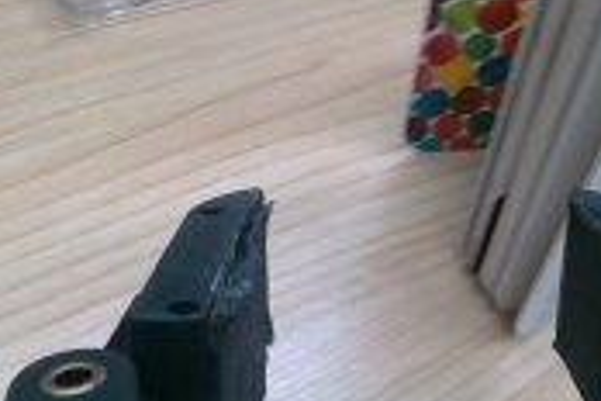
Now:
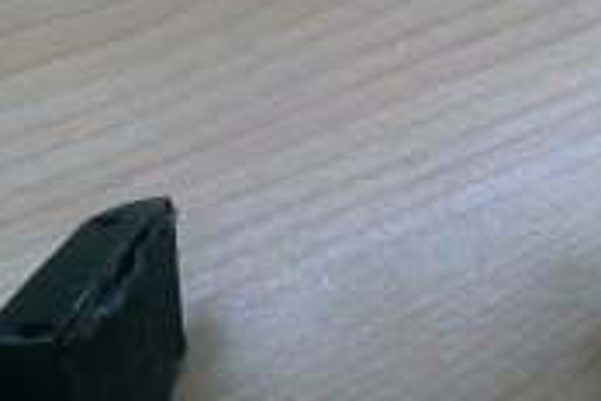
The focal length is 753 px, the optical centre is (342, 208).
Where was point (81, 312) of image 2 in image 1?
on the gripper
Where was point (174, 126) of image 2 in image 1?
out of view
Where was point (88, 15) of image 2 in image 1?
out of view
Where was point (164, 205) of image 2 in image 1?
on the gripper
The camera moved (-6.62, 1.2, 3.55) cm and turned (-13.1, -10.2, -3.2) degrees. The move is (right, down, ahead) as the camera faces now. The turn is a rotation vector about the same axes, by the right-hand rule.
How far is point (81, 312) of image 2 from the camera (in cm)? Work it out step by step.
Same point in image 1: it moves with the camera, so can't triangulate
Depth ≈ 7.0 cm
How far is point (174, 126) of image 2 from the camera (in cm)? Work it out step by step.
Same point in image 1: out of view, so can't triangulate
Depth ≈ 12.6 cm
